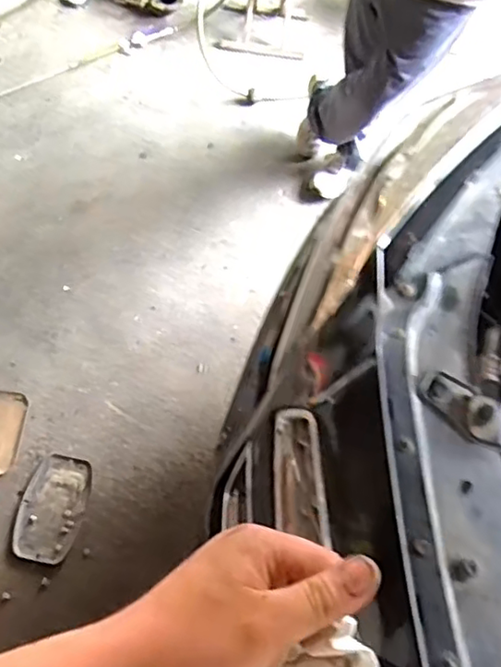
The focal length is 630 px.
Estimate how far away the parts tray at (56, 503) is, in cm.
146.8
